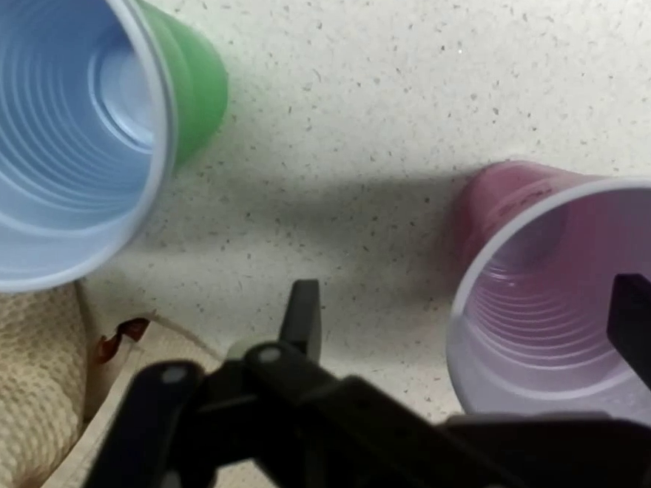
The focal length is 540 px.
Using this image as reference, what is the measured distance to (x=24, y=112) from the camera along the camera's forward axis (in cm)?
20.0

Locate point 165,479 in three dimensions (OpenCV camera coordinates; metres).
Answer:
(-0.024, 0.036, 0.084)

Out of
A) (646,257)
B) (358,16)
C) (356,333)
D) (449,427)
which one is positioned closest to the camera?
(449,427)

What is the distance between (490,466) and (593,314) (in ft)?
0.52

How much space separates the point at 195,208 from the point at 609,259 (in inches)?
7.34

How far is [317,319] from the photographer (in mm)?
144

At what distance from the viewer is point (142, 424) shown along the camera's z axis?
0.10 m

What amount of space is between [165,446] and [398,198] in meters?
0.18

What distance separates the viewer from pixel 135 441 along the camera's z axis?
0.09 metres

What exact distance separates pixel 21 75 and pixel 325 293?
15.6 centimetres

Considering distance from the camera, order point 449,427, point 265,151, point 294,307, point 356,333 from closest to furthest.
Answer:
point 449,427, point 294,307, point 265,151, point 356,333

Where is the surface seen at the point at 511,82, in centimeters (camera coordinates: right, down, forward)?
(8.2, -7.1, 23.4)

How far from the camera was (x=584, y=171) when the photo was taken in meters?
0.24

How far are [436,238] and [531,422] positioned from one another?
0.563ft

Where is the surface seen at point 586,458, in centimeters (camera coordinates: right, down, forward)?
(4.2, 3.4, 8.4)

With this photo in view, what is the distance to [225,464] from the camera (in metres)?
0.12

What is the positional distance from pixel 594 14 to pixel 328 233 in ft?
0.49

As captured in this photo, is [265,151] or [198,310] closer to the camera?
[265,151]

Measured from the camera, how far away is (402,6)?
227mm

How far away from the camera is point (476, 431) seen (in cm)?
9.1

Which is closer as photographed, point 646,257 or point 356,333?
point 646,257

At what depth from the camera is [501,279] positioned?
0.26m

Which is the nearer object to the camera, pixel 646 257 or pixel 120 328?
pixel 646 257
